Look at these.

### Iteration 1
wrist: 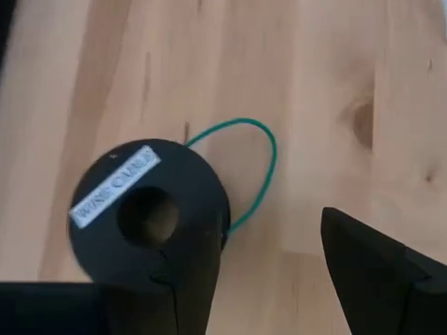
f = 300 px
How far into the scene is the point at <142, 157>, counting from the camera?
about 12.9 cm
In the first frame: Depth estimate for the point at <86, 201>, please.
about 12.6 cm

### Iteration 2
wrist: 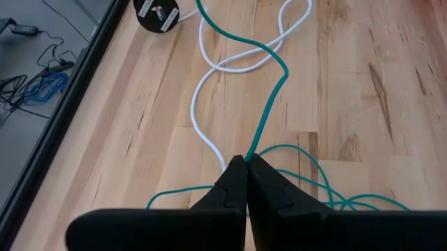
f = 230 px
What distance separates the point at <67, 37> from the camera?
about 186.0 cm
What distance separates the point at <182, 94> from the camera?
about 31.6 cm
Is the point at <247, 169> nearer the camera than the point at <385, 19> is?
yes
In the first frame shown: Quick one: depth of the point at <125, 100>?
about 17.7 cm
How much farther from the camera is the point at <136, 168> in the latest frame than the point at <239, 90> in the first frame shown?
11.8 cm
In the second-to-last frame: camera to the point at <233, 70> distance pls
about 16.7 cm
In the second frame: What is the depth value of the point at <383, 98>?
about 24.3 cm
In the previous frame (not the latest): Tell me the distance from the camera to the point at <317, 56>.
about 16.0 cm
